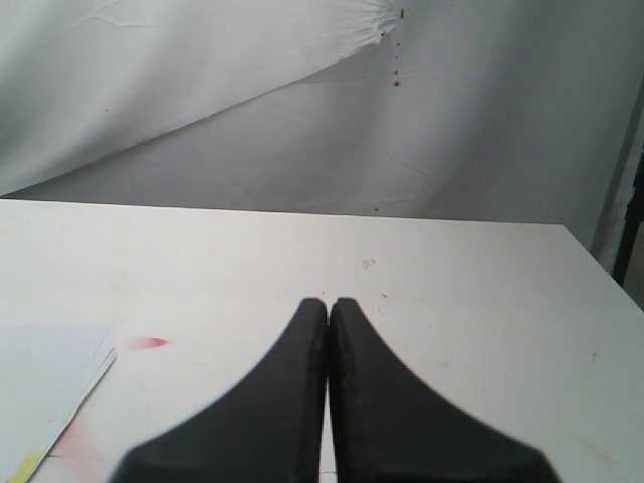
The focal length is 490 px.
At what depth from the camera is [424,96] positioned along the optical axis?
2.897ft

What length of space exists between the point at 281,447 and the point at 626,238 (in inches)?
42.19

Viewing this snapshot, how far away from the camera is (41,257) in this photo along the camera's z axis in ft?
1.84

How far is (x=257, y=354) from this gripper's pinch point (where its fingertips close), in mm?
321

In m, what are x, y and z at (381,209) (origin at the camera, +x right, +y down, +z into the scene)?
(0.120, -0.023, 0.981)

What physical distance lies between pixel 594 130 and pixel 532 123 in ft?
0.36

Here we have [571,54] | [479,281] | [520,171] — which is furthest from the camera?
[520,171]

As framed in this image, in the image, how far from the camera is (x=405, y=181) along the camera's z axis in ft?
3.13

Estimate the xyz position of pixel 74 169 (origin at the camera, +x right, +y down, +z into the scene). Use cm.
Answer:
(-46.5, -9.8, 94.4)

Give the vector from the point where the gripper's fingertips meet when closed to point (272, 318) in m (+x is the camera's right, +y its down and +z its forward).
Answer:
(-0.048, 0.059, 0.352)

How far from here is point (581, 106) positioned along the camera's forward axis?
88.2 centimetres

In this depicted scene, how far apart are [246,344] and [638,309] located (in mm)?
398

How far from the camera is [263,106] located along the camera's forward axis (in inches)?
35.19

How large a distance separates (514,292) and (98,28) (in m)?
0.76

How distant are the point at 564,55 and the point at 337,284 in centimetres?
61.4

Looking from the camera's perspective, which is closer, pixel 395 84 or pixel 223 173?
pixel 395 84

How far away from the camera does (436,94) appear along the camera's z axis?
881 millimetres

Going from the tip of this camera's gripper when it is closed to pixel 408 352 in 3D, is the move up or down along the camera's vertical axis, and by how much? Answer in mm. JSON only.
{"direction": "down", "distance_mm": 82}

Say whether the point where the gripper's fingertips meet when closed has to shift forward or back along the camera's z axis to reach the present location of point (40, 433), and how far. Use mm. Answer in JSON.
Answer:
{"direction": "forward", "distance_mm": 219}

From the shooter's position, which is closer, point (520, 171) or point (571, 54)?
point (571, 54)

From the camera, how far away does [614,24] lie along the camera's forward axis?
82.6cm

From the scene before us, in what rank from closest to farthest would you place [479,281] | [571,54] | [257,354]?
[257,354] < [479,281] < [571,54]

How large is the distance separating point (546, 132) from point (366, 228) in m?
0.46

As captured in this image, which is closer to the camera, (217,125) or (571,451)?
(571,451)

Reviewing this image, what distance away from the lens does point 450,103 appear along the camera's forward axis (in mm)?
887

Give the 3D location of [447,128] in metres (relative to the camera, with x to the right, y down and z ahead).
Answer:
(0.230, -0.170, 0.907)

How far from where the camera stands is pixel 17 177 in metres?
0.95
